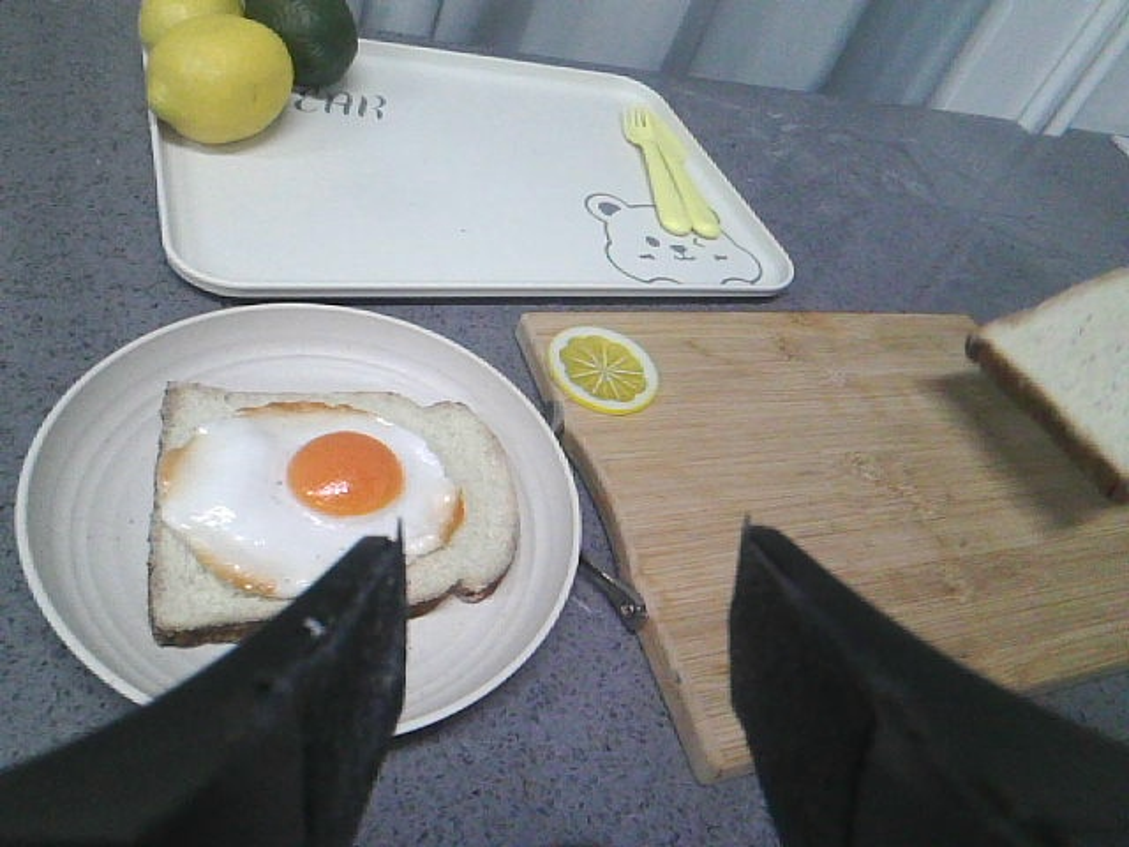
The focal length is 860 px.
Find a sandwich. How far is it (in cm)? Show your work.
Position in the image: (320, 503)
Opposite edges: (152, 514), (517, 514)
Span in pixels = 517 − 152 = 365 px
Physical span ≈ 13.2 cm
Depth = focal length × physical span ÷ span in pixels = 860 × 13.2 ÷ 365 = 31.1 cm
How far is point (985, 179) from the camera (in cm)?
82.1
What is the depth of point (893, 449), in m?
0.457
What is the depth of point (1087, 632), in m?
0.403
